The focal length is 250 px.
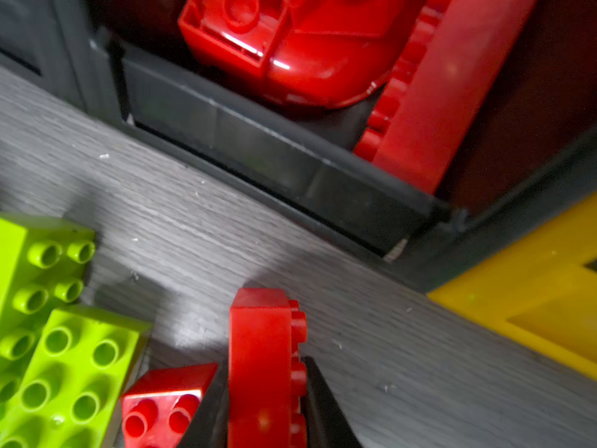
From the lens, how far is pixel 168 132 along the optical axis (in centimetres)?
7.3

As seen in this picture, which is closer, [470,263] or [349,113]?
[470,263]

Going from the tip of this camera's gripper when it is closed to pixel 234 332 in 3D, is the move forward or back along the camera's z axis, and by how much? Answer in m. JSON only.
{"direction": "back", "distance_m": 0.019}

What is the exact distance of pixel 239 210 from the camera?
0.108m

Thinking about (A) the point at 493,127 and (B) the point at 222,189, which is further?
(B) the point at 222,189

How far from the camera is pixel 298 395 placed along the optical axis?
8.0cm

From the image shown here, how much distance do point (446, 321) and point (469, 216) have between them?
66mm

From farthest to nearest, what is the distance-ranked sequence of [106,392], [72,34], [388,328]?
[388,328] > [106,392] > [72,34]

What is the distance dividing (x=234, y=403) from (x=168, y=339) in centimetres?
4.9

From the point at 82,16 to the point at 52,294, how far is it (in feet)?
0.301

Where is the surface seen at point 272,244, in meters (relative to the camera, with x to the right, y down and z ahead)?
(-0.012, 0.008, 0.108)

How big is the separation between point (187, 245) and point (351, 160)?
0.079 metres

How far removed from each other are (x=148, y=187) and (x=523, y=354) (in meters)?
0.170

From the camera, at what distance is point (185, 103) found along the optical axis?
0.065 meters

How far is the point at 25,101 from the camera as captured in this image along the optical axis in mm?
106

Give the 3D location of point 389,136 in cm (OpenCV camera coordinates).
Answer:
(2.6, -2.4, 7.6)

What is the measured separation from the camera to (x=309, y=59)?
9.1 centimetres

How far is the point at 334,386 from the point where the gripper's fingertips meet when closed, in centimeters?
3.2

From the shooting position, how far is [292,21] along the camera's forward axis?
8.6 centimetres

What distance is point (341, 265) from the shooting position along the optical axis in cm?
10.9

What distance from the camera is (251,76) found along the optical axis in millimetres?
89

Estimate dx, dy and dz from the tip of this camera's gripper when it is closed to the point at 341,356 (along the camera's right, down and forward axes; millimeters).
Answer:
(30, 1, 14)

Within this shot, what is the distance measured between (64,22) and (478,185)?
0.107 m

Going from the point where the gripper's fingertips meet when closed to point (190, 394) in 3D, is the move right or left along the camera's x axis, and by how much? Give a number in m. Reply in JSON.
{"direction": "left", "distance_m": 0.027}

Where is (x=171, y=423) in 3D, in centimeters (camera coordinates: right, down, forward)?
(-4.4, 6.5, 8.2)

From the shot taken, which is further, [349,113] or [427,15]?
[349,113]

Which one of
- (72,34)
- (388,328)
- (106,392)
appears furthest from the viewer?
(388,328)
